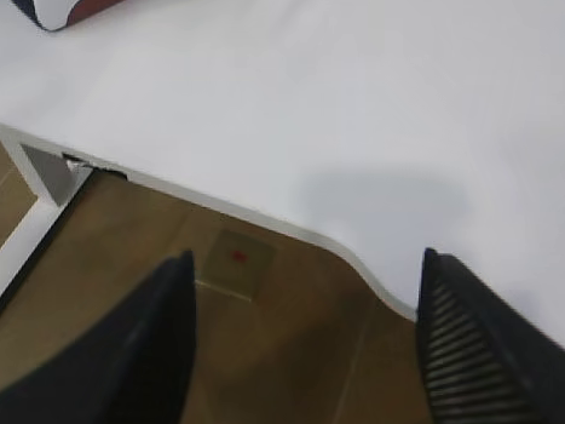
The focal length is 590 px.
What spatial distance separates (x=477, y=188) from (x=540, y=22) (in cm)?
17.0

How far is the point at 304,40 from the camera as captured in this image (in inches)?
17.40

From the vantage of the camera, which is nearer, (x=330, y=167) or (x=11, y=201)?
(x=330, y=167)

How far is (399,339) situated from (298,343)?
19.1 cm

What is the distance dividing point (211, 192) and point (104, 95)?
114mm

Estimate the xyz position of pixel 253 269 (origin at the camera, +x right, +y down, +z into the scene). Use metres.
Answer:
(-0.059, 0.117, 1.225)

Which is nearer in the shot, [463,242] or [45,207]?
[463,242]

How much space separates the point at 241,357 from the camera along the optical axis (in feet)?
3.707

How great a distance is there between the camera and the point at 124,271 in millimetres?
1247

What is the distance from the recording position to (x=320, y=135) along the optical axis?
395 millimetres

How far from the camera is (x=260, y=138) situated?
395 mm

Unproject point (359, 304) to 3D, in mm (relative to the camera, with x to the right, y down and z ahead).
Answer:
(151, 180, 1167)

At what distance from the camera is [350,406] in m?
1.072

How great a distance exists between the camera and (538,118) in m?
0.397

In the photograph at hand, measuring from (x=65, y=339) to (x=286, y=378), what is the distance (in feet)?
1.406

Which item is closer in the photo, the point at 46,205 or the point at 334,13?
the point at 334,13

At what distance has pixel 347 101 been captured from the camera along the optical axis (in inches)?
16.15

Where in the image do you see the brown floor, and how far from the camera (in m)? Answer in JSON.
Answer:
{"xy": [284, 385], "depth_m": 1.099}
